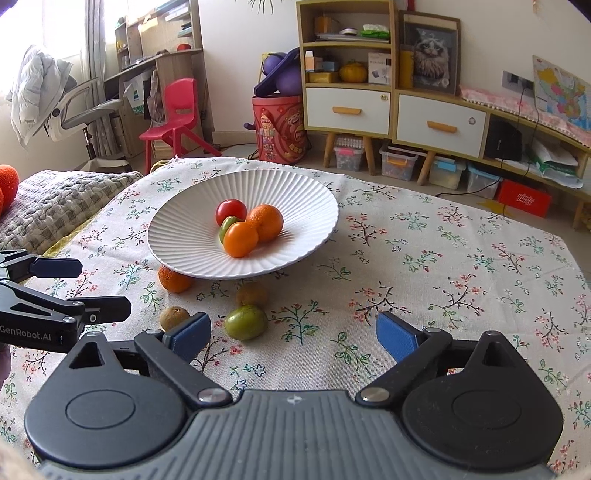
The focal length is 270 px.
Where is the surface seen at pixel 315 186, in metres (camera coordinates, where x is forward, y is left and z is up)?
(0.329, -0.026, 0.080)

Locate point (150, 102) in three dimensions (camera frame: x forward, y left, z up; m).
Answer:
(1.308, 0.859, 0.890)

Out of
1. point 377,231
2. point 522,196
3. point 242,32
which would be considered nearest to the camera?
point 377,231

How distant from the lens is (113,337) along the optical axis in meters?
0.210

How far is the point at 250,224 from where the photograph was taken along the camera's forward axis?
27.7cm

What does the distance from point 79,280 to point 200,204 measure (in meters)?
0.194

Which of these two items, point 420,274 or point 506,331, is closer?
point 506,331

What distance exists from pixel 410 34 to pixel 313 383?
1.350m

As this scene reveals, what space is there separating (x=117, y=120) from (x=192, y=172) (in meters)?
1.783

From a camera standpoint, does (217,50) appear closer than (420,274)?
No

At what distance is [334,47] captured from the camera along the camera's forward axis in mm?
961

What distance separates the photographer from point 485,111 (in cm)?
75.4

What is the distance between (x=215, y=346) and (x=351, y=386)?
11.2 centimetres

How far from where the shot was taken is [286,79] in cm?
105.7

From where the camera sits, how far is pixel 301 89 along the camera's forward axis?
1071 mm

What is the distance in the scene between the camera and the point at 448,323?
0.211 meters

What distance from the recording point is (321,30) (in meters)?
0.918

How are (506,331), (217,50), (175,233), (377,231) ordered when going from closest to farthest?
(506,331)
(175,233)
(377,231)
(217,50)

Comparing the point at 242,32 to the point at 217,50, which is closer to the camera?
the point at 242,32

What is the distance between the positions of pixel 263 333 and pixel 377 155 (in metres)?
1.132

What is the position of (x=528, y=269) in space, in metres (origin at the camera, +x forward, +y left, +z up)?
(0.252, -0.296, -0.023)

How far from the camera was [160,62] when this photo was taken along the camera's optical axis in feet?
3.882

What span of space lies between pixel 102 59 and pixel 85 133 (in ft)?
2.183
